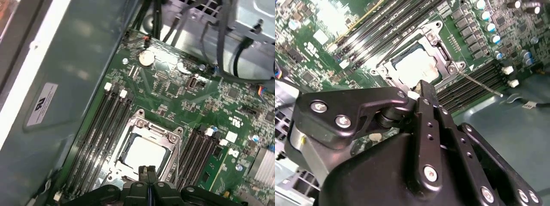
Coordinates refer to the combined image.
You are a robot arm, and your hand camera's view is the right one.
Estimate how far from the lens the spot at x=470, y=77 is. Use cm.
Roughly 21.5 centimeters
Looking at this photo, is the thin metal lever located at x=481, y=83 or the spot at x=315, y=145 farther from where the picture was taken?
The thin metal lever located at x=481, y=83
The spot at x=470, y=77 from the thin metal lever located at x=481, y=83, distance, in cm?
Roughly 1.8 centimeters
